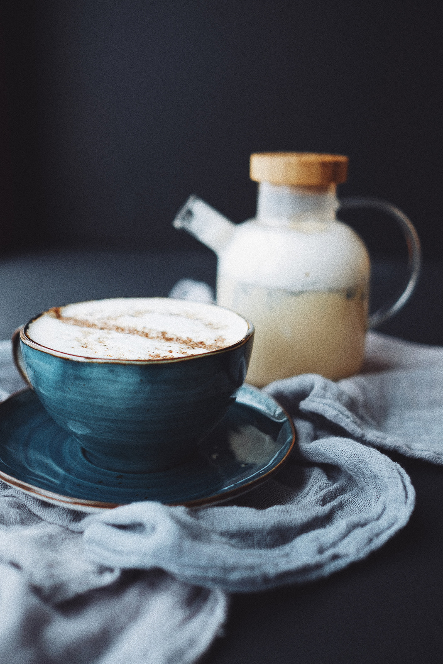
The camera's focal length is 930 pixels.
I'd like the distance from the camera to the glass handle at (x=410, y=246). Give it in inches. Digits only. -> 26.2
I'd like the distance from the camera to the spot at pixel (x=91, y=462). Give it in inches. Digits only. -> 19.3
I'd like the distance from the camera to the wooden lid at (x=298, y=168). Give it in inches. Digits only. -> 23.2
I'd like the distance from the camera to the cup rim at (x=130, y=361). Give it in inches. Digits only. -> 17.5
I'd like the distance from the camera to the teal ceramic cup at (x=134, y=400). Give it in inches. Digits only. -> 17.8
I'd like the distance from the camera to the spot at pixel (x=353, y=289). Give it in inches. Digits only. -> 23.8
